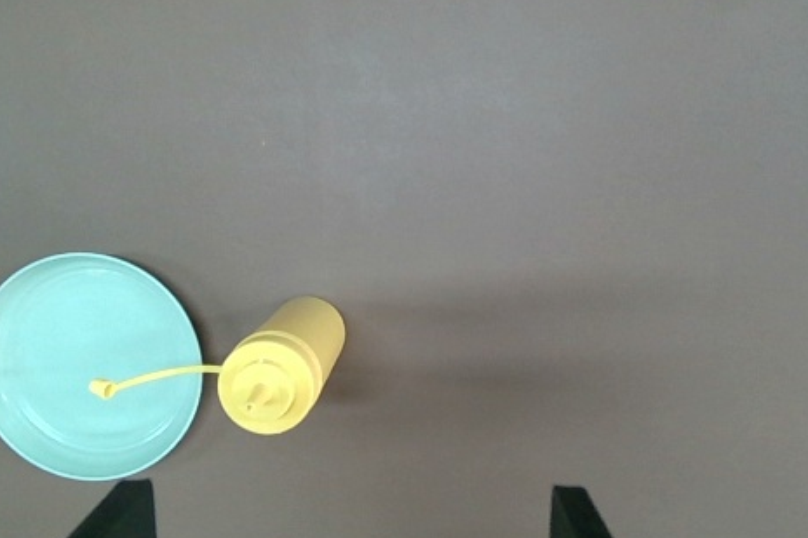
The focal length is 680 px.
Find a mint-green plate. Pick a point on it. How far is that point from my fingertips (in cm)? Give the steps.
Where the fingertips would meet: at (358, 502), depth ≈ 16.4 cm
Mint-green plate: at (75, 319), depth ≈ 58.0 cm
Forward = object depth - fingertip depth = 58.0 - 16.4 = 41.6 cm
Right of the fingertips ≈ -27.2 cm
Down from the fingertips ≈ -0.6 cm
Straight-line distance = sqrt(forward^2 + right^2 + down^2) = sqrt(41.6^2 + (-27.2)^2 + (-0.6)^2) = 49.7 cm
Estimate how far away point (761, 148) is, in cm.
55.9
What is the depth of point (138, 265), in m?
0.583
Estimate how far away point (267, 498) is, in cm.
60.1
